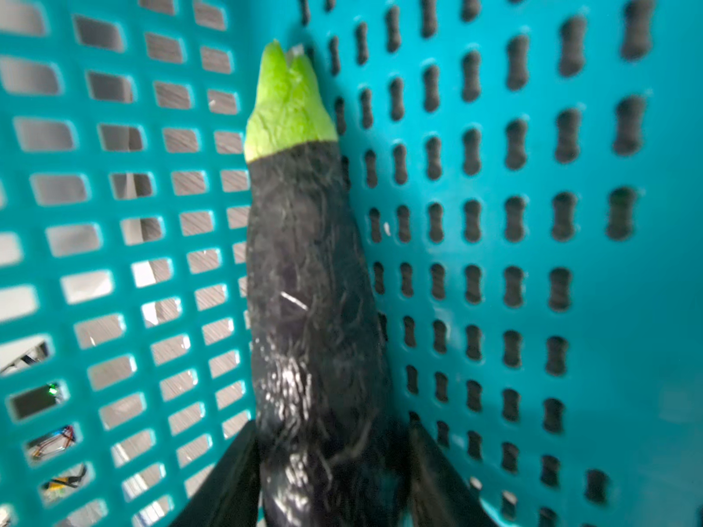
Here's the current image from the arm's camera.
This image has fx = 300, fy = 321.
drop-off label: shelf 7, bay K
Distance of the teal basket at (x=621, y=320) from the lens, in m? Just the number.
Answer: 0.062
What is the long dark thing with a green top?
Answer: It looks like a dark purple eggplant with a green cap.
What depth would a depth sensor at the camera report for the spot at pixel (x=368, y=444), in m? Just the number.
Answer: 0.069
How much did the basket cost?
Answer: Can't tell from the photo.
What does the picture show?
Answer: A dark eggplant with a green cap lies in a teal plastic basket with many holes, with gripper fingers at the bottom edge.
does the dark purple eggplant at (x=309, y=283) sit further than 0.1 metres away from the lens
(yes/no)
Answer: no
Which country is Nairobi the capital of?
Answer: Kenya
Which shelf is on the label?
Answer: Shelf 7
